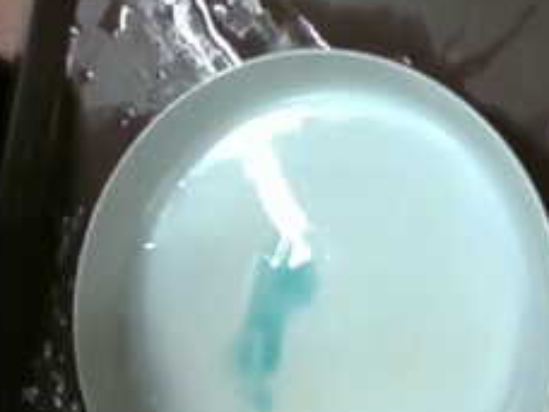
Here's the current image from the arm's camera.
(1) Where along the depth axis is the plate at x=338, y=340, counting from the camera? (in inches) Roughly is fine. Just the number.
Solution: 11
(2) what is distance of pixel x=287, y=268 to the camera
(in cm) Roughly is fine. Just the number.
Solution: 29
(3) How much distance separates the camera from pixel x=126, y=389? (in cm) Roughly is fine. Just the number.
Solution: 32
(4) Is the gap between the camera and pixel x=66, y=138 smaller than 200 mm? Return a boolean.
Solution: False
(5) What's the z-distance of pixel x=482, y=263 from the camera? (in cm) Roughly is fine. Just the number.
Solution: 26
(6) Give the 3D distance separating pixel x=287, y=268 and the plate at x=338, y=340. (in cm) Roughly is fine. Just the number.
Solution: 3
